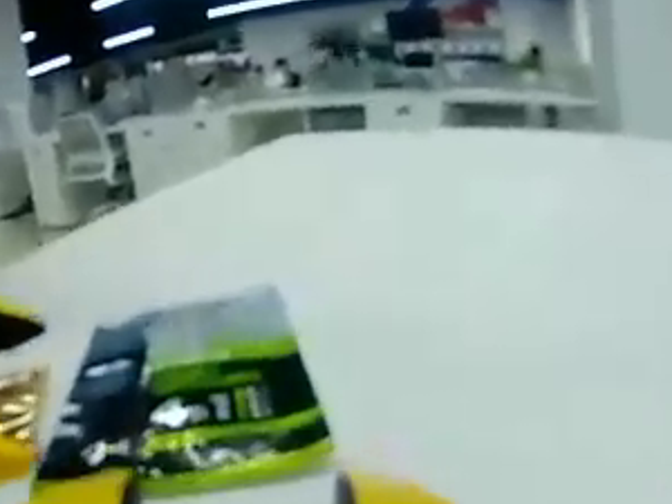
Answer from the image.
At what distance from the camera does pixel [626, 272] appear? Close to 285 mm.
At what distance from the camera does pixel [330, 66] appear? Close to 4572 mm.
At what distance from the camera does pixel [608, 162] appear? Close to 621 mm.
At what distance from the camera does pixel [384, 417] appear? Close to 181 mm.
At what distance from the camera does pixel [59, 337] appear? Close to 255 mm.
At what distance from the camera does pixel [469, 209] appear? Close to 433 mm.
